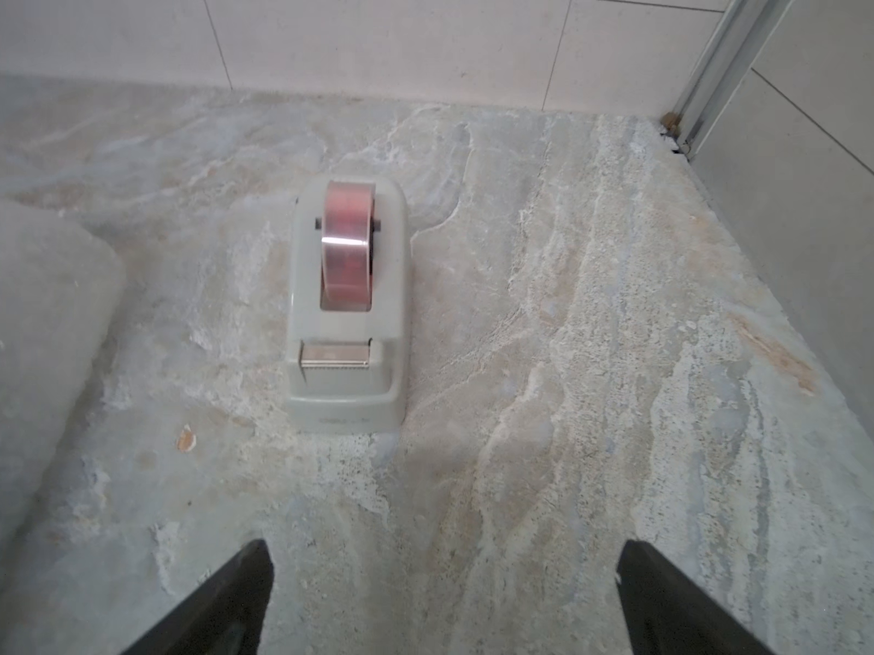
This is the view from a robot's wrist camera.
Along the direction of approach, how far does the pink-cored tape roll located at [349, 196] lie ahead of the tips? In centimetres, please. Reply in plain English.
11.0 cm or so.
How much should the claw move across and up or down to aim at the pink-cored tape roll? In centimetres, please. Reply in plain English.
That's 4.5 cm left and 6.9 cm up.
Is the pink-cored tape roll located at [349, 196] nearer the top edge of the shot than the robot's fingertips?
Yes.
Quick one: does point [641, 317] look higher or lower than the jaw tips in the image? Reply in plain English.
In the image, point [641, 317] appears higher than the jaw tips.
